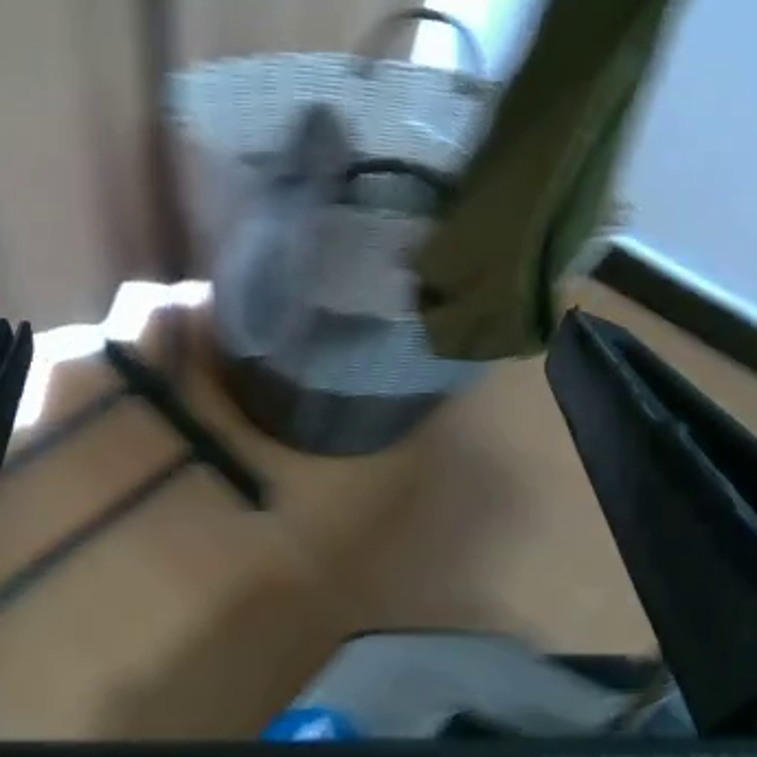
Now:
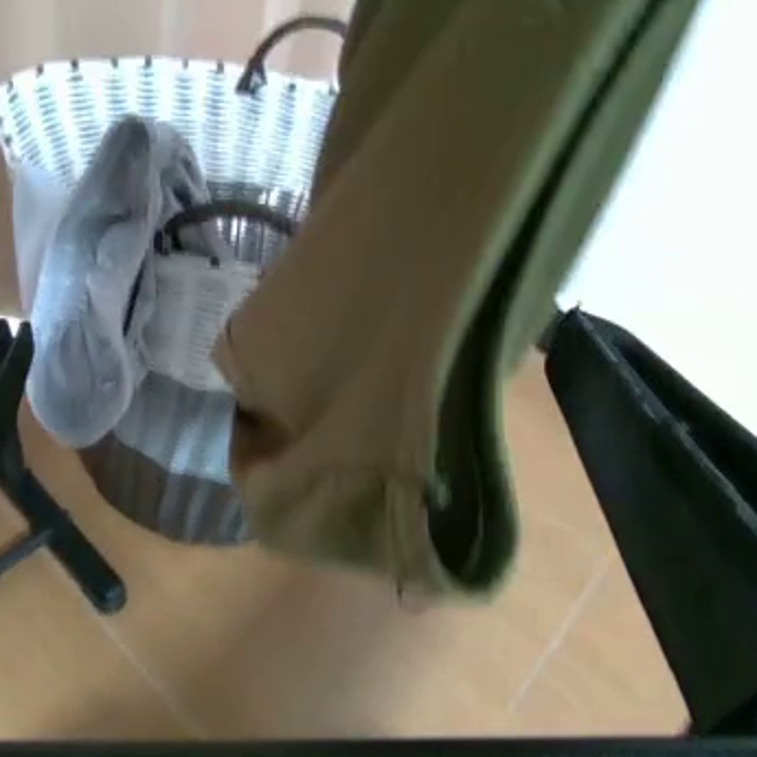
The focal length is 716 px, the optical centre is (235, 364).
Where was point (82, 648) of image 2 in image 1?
[243, 538]
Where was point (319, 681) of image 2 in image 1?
[437, 562]
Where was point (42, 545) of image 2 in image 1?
[203, 460]
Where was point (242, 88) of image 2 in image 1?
[359, 74]
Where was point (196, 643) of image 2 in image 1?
[334, 534]
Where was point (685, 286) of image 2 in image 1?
[749, 221]
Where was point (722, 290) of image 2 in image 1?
out of view
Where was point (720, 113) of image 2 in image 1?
out of view
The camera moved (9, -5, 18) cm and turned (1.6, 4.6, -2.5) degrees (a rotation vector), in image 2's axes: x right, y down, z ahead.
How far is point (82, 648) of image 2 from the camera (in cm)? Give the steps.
Same point in image 1: (243, 538)
Lens distortion: small
With the camera's turn undone = (243, 538) rotated by (-1.6, -4.6, 2.5) degrees = (177, 559)
Shift in x = 177 − 82 = 95 px
Pixels from centre = 177 − 235 = -58 px
Depth = (focal length × move right − pixels from centre × move ahead) / shift = (716 × 9 − (-58) × 18) / 95 = (6444 − (-1044)) / 95 = 7488 / 95 = 78.8 cm
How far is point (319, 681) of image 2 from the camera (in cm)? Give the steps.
Same point in image 1: (437, 562)
Lens distortion: small
With the camera's turn undone = (437, 562) rotated by (-1.6, -4.6, 2.5) degrees = (368, 587)
Shift in y = 587 − 681 = -94 px
Pixels from centre = 587 − 364 = 223 px
Depth = (focal length × move down − pixels from centre × move ahead) / shift = (716 × (-5) − 223 × 18) / (-94) = (-3580 − 4014) / (-94) = -7594 / (-94) = 80.8 cm
